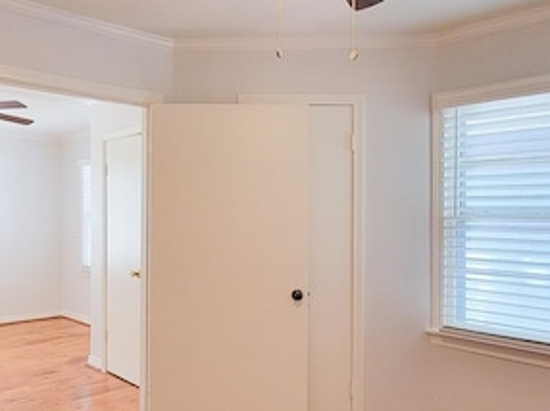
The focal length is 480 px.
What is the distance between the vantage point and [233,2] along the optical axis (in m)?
2.43

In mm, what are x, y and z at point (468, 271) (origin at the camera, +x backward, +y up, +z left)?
(-2844, -384, -1089)

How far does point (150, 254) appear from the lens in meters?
2.78

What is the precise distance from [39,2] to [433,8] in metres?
2.00

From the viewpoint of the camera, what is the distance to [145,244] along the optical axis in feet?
9.23

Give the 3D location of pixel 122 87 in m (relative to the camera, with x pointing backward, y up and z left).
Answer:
(-2.72, 0.67, 0.88)

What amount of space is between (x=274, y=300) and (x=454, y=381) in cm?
116

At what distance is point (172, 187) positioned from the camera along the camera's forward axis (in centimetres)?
277

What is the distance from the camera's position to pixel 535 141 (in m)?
2.64

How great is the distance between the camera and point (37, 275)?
20.2ft

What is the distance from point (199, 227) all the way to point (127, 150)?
56.3 inches

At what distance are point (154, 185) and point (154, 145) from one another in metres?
0.23

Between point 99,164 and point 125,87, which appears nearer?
point 125,87

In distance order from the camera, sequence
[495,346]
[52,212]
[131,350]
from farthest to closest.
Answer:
[52,212] > [131,350] > [495,346]

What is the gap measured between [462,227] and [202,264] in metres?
1.51

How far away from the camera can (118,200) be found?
13.0 feet

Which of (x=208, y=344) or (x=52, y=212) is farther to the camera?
(x=52, y=212)

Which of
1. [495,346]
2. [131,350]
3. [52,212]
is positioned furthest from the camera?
[52,212]

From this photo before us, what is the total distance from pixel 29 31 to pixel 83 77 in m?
0.33

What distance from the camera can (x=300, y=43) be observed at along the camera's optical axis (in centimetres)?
295

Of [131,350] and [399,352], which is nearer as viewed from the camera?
[399,352]

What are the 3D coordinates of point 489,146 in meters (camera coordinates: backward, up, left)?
(-2.78, 0.32, -1.17)

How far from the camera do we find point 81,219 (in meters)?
6.15
